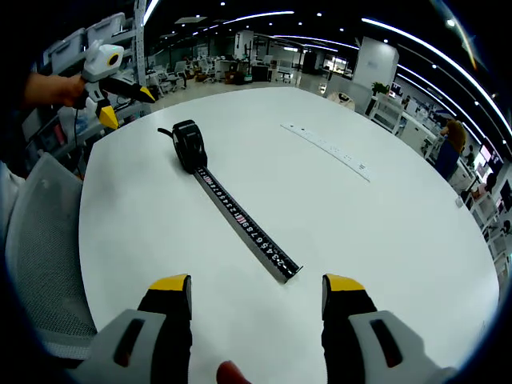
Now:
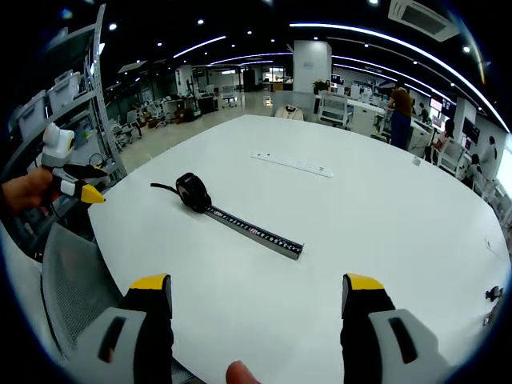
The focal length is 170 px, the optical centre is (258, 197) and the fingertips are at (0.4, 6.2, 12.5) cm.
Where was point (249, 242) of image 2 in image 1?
[229, 232]
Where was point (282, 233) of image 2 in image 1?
[279, 235]
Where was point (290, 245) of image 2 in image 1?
[282, 259]
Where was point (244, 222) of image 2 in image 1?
[234, 201]
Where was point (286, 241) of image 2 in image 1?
[279, 251]
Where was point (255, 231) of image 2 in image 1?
[242, 220]
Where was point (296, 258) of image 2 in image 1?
[284, 281]
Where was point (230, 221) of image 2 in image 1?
[218, 194]
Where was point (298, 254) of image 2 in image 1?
[287, 278]
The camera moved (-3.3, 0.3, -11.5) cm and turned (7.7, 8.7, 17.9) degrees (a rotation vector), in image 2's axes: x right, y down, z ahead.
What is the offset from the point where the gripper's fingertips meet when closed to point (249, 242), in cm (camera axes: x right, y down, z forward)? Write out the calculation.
Match in image 1: (229, 232)
Lens distortion: small
Without the rotation = (229, 232) rotated by (-7.7, -8.7, -17.9) degrees = (217, 270)
Parallax in x = 217 - 249 = -32 px
Pixels from centre = 217 - 258 = -41 px
Depth = (focal length * move right - pixels from centre * move ahead) / parallax = (170 * (-3.3) - (-41) * (-11.5)) / (-32) = (-561 - 471.5) / (-32) = -1032.5 / (-32) = 32.3 cm
Right of the camera ≈ -1.9 cm
Down from the camera ≈ 8.8 cm
From the fingertips = (right, down, depth) - fingertips = (-1.9, 8.8, 32.3) - (0.4, 6.2, 12.5) = (-2.3, 2.6, 19.8) cm
If I closed now, would that point be between the fingertips? no
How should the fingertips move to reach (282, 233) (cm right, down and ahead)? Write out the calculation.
Match in image 1: (279, 235)
Lens distortion: small
Without the rotation = (279, 235) rotated by (-7.7, -8.7, -17.9) degrees = (268, 254)
Parallax in y = 254 - 233 = 21 px
Pixels from centre = 254 - 197 = 57 px
Depth = (focal length * move down - pixels from centre * move ahead) / parallax = (170 * 0.3 - 57 * (-11.5)) / 21 = (51 - (-655.5)) / 21 = 706.5 / 21 = 33.6 cm
Right of the camera = (x - centre x) * depth / focal length = (282 - 258) * 33.6 / 170 = 4.7 cm
Down from the camera = (y - centre y) * depth / focal length = (233 - 197) * 33.6 / 170 = 7.1 cm
From the fingertips = (right, down, depth) - fingertips = (4.7, 7.1, 33.6) - (0.4, 6.2, 12.5) = (4.3, 0.9, 21.1) cm
If I closed now, would that point be between the fingertips? no
